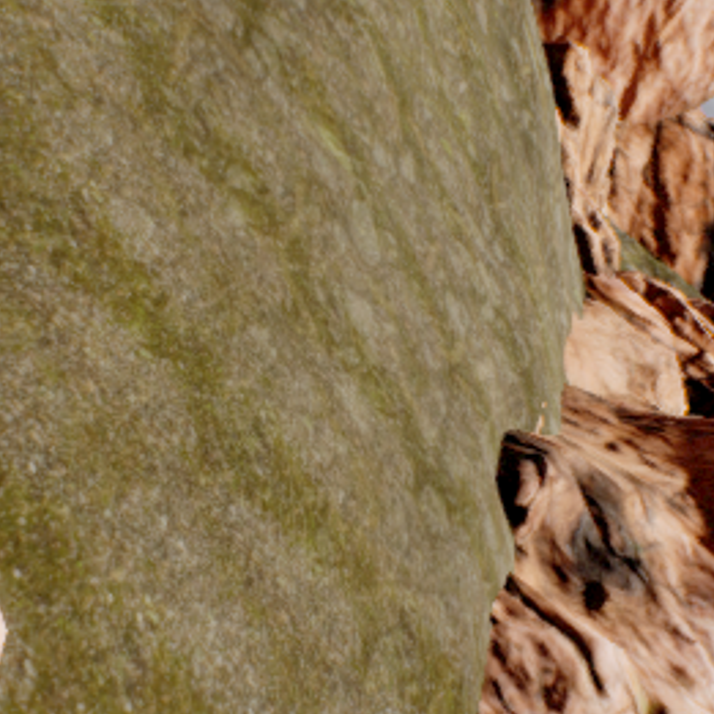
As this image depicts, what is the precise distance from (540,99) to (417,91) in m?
10.6

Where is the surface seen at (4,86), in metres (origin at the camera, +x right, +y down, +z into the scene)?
(-3.56, -2.70, 8.91)

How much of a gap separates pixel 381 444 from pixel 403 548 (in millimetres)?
1475

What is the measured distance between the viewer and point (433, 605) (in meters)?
11.2

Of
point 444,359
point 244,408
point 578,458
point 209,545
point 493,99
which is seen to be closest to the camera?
point 209,545

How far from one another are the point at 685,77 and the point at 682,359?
27.7m

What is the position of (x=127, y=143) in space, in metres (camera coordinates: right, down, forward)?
(-2.63, -2.40, 10.07)

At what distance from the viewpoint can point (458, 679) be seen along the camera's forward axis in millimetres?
10950

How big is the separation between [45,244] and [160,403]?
6.11ft

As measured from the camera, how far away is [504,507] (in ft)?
50.8

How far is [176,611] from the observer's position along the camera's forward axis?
306 inches

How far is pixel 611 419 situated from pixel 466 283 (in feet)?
26.4

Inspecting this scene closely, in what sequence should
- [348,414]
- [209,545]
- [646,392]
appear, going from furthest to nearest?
[646,392]
[348,414]
[209,545]

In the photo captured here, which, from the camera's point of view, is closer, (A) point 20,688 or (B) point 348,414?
(A) point 20,688

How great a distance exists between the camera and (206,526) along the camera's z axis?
334 inches

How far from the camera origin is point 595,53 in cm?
5375

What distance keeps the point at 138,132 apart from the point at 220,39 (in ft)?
9.91

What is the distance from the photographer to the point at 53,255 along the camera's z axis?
8391 mm

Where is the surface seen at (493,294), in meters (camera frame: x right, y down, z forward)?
(2.86, -1.26, 18.59)

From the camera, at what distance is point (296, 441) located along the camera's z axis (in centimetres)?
1025

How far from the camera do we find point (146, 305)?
915 cm

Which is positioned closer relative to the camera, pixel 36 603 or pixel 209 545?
pixel 36 603

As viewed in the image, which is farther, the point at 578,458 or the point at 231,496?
the point at 578,458
